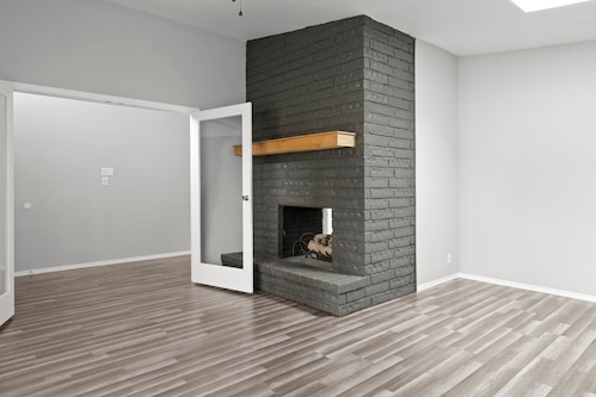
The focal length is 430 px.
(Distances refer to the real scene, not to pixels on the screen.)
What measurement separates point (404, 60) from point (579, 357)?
3118 millimetres

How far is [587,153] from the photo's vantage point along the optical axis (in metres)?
4.57

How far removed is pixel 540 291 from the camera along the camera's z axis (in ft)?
16.0

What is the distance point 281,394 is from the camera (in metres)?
2.45

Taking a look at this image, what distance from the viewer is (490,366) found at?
2869 millimetres

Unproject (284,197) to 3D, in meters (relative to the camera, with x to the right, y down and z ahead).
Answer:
(-0.15, -0.02, 4.81)

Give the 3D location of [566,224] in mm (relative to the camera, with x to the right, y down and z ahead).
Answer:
(2933, 283, 4737)

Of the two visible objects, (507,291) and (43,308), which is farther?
(507,291)

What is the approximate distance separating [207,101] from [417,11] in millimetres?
2411

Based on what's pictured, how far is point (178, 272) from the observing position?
5813 millimetres

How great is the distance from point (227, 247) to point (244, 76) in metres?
2.08

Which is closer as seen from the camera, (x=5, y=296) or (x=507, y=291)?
(x=5, y=296)

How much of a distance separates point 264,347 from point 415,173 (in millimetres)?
2632

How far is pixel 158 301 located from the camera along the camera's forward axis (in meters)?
4.37

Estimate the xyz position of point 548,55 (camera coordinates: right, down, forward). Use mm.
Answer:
(2805, -1606, 4773)

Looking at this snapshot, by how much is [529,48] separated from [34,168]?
652 centimetres

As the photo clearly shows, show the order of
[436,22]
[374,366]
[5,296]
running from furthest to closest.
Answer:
1. [436,22]
2. [5,296]
3. [374,366]

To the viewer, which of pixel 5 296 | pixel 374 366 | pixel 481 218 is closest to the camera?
pixel 374 366

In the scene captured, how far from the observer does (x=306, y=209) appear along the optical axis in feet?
16.9

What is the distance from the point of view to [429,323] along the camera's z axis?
3706 millimetres

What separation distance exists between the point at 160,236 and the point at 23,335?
12.2 ft

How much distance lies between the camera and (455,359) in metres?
2.97
